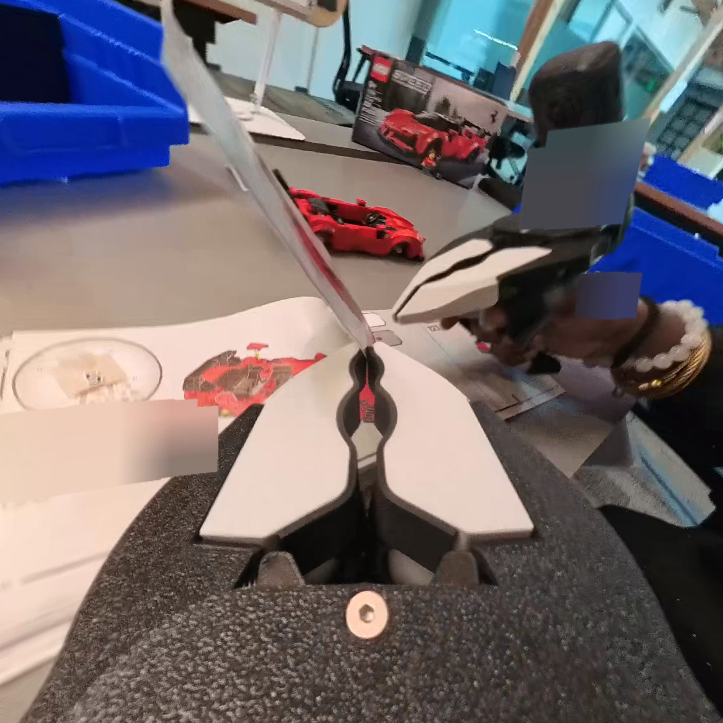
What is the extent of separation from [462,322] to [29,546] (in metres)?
0.243

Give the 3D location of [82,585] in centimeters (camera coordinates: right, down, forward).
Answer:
(-9.5, 7.7, 12.0)

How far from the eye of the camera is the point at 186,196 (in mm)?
340

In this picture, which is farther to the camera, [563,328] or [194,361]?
[563,328]

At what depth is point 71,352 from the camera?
183mm

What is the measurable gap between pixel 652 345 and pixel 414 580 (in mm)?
223

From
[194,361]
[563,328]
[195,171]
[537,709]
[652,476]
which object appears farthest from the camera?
[652,476]

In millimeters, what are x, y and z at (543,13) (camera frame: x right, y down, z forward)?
(1888, -3581, 3692)

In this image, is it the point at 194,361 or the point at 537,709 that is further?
the point at 194,361

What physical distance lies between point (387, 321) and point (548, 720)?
26.4 centimetres

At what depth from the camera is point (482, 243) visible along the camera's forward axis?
0.233m

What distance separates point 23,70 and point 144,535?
1.549ft

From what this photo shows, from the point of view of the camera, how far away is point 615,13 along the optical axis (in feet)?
15.487

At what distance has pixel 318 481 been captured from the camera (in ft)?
0.241

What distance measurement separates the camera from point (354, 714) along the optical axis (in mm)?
40

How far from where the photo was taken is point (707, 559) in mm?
204

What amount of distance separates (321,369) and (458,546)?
6.4 cm

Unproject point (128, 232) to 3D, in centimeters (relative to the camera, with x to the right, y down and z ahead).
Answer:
(-17.6, -9.7, 27.2)

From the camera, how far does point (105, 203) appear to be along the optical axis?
0.949ft

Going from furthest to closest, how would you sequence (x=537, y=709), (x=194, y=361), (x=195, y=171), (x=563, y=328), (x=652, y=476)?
(x=652, y=476) → (x=195, y=171) → (x=563, y=328) → (x=194, y=361) → (x=537, y=709)

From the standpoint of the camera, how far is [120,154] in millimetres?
301

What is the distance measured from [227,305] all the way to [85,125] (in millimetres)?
169

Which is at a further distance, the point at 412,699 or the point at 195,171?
the point at 195,171
